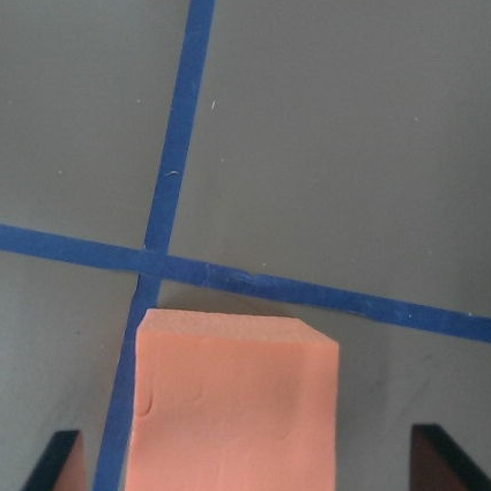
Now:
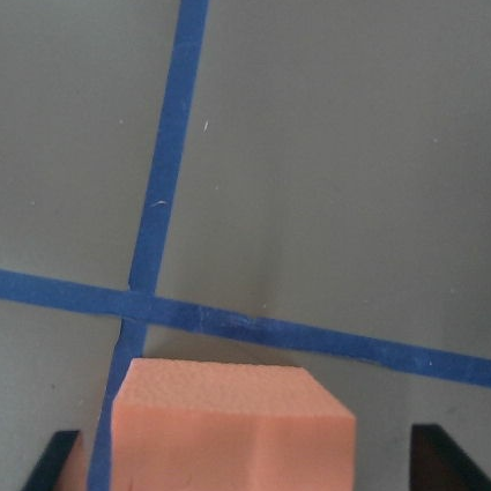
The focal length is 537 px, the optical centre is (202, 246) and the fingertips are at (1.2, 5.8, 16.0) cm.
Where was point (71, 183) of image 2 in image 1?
[93, 155]
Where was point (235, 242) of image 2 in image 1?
[238, 208]
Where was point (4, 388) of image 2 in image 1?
[35, 334]
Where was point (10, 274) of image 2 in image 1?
[40, 234]
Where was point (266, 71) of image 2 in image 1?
[268, 57]
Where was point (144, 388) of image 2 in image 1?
[161, 323]
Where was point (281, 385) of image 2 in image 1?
[277, 326]
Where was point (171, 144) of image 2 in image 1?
[182, 121]
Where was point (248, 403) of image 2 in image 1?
[249, 334]
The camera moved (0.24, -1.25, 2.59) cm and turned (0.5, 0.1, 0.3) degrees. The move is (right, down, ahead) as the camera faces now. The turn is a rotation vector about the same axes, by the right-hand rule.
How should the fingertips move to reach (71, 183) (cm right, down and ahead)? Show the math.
Match in image 1: (93, 155)
Lens distortion: small
Corrected for the turn = (93, 155) rotated by (-0.5, -0.1, -0.3) degrees = (92, 160)
Parallax in y = 160 - 183 = -23 px
Pixels from centre = 160 - 246 = -86 px
Depth = (focal length * move down - pixels from centre * move ahead) / parallax = (537 * (-1.25) - (-86) * 2.59) / (-23) = (-671.25 - (-222.74)) / (-23) = -448.51 / (-23) = 19.5 cm
Right of the camera = (x - centre x) * depth / focal length = (71 - 202) * 19.5 / 537 = -4.8 cm
Down from the camera = (y - centre y) * depth / focal length = (183 - 246) * 19.5 / 537 = -2.3 cm
Offset = (right, down, depth) - fingertips = (-4.8, -2.3, 19.5) - (1.2, 5.8, 16.0) = (-6.0, -8.1, 3.5) cm
Between the fingers? no
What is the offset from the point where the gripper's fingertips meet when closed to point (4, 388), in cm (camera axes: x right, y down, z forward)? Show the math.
Match in image 1: (35, 334)
Lens distortion: small
Corrected for the turn = (35, 334) rotated by (-0.5, -0.1, -0.3) degrees = (34, 340)
Parallax in y = 340 - 388 = -48 px
Pixels from centre = 340 - 246 = 94 px
Depth = (focal length * move down - pixels from centre * move ahead) / parallax = (537 * (-1.25) - 94 * 2.59) / (-48) = (-671.25 - 243.46) / (-48) = -914.71 / (-48) = 19.1 cm
Right of the camera = (x - centre x) * depth / focal length = (4 - 202) * 19.1 / 537 = -7.0 cm
Down from the camera = (y - centre y) * depth / focal length = (388 - 246) * 19.1 / 537 = 5.1 cm
Offset = (right, down, depth) - fingertips = (-7.0, 5.1, 19.1) - (1.2, 5.8, 16.0) = (-8.2, -0.7, 3.1) cm
Between the fingers? no
